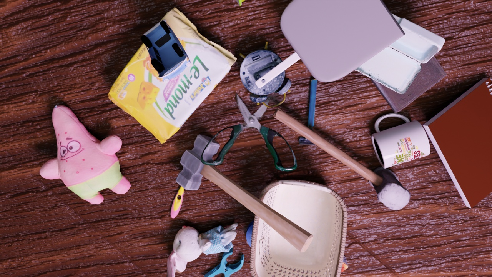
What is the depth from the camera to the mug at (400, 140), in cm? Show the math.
Opposite edges: (373, 148), (426, 132)
Physical span across the view: about 11.3 cm
Span in the image = sqrt((426 - 373)^2 + (148 - 132)^2) = 55 px
Focal length: about 350 px
Depth = focal length * physical span / span in the image = 350 * 11.3 / 55 = 71.9 cm
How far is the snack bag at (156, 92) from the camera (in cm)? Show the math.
Opposite edges: (203, 35), (135, 119)
Physical span across the view: about 21.8 cm
Span in the image = sqrt((203 - 135)^2 + (119 - 35)^2) = 108 px
Depth = focal length * physical span / span in the image = 350 * 21.8 / 108 = 70.6 cm
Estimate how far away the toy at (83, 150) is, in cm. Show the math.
Opposite edges: (54, 106), (126, 192)
Physical span across the view: about 24.6 cm
Span in the image = sqrt((126 - 54)^2 + (192 - 106)^2) = 112 px
Depth = focal length * physical span / span in the image = 350 * 24.6 / 112 = 76.9 cm
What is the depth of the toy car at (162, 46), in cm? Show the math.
Opposite edges: (150, 29), (178, 74)
Physical span across the view: about 9.1 cm
Span in the image = sqrt((178 - 150)^2 + (74 - 29)^2) = 53 px
Depth = focal length * physical span / span in the image = 350 * 9.1 / 53 = 60.1 cm
